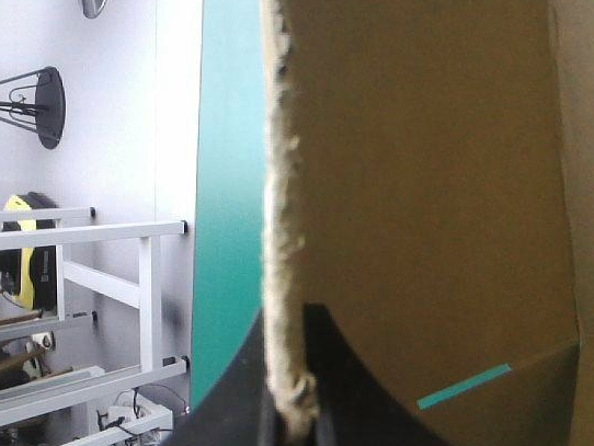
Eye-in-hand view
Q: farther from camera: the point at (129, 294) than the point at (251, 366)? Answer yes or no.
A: yes
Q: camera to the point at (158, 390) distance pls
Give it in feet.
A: 7.2 feet
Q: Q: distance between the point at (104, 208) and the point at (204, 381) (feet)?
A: 7.4 feet
